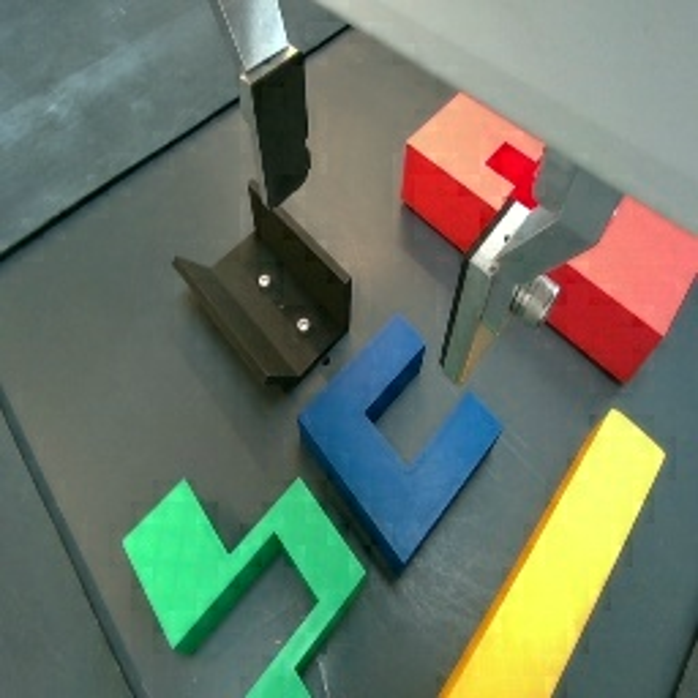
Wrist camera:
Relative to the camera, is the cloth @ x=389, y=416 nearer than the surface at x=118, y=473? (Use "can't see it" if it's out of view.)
can't see it
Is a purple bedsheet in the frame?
No.
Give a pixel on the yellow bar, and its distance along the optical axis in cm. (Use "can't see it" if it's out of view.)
x=573, y=560, 24.2 centimeters
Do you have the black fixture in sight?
Yes.
